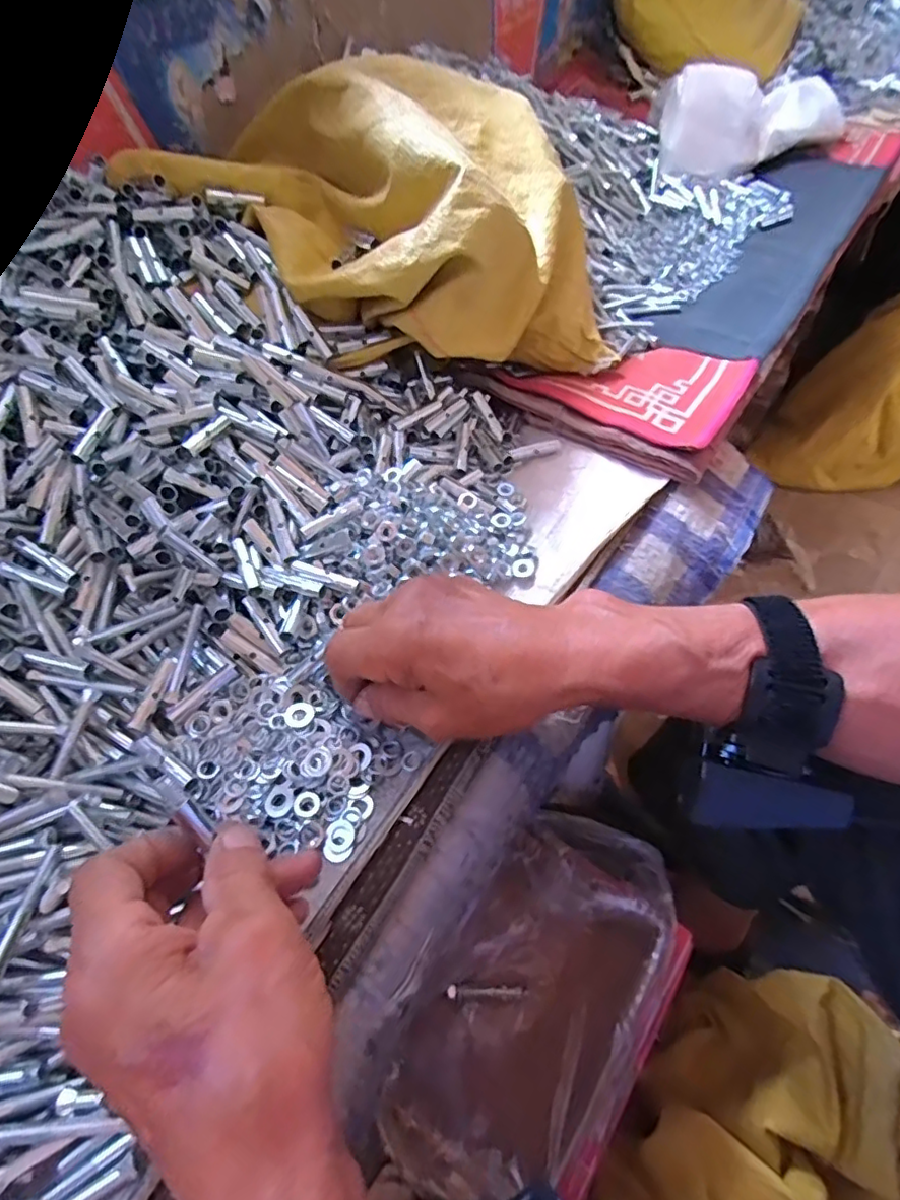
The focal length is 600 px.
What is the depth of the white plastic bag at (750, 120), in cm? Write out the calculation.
Endpoints: (659, 114), (840, 135)
Physical size ≈ 22.3 cm
Apparent size = √((840 − 659)² + (135 − 114)²) = 182 px
Distance from the camera = focal length × physical size / apparent size = 600 × 22.3 / 182 = 73.5 cm
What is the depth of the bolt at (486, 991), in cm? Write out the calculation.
Endpoints: (445, 992), (527, 992)
Physical size ≈ 5.8 cm
Apparent size = 527 − 445 = 82 px
Distance from the camera = focal length × physical size / apparent size = 600 × 5.8 / 82 = 42.4 cm
